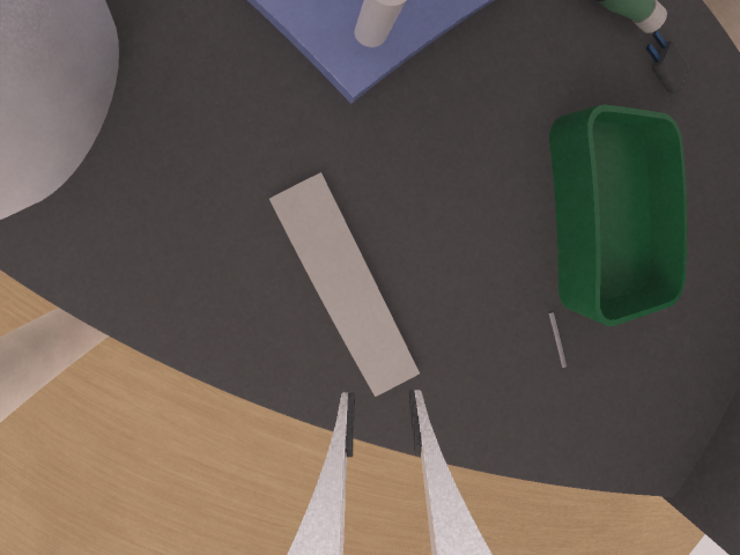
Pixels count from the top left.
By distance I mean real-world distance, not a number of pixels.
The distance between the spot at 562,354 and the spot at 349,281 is 16.3 centimetres.
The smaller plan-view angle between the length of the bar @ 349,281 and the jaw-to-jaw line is 66°.
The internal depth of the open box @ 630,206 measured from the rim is 3.5 centimetres.
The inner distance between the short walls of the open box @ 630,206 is 12.9 centimetres.
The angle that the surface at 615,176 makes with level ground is 0°.
